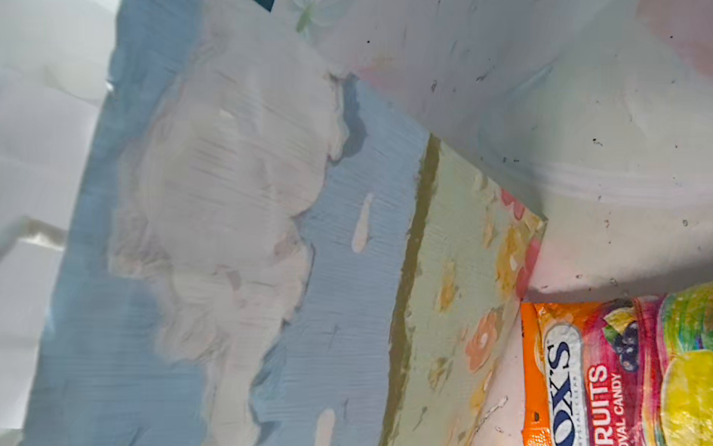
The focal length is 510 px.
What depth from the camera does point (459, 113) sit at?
0.392 meters

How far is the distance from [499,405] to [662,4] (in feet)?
0.829

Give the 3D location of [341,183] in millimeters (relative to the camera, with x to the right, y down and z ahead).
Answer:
(-4, -11, 164)

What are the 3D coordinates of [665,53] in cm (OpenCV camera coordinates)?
(18.7, -9.4, 30.0)

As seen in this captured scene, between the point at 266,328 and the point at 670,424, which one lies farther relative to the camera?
the point at 670,424

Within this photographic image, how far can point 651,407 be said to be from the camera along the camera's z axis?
217 millimetres

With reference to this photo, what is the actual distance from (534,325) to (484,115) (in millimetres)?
152

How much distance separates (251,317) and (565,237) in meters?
0.234

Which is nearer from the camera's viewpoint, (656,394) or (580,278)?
(656,394)

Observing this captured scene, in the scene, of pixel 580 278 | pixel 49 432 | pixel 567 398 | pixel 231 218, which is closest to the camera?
pixel 49 432

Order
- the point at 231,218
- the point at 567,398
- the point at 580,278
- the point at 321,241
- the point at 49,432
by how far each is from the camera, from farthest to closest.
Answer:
the point at 580,278, the point at 567,398, the point at 321,241, the point at 231,218, the point at 49,432

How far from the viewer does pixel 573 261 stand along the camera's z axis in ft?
1.001

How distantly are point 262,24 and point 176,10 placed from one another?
0.074 ft

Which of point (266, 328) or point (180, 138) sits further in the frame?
point (266, 328)

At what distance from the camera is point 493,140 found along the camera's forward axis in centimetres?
36.5

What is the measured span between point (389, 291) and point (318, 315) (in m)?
0.039

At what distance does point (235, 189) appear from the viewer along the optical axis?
0.442 feet

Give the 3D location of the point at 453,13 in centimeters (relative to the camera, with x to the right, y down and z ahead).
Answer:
(8.0, -15.1, 41.7)

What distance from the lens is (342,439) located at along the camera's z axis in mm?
191

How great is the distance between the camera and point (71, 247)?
111 mm

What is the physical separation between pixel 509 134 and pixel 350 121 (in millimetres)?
227

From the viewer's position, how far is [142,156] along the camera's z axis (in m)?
0.117

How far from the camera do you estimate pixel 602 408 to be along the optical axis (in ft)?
0.780
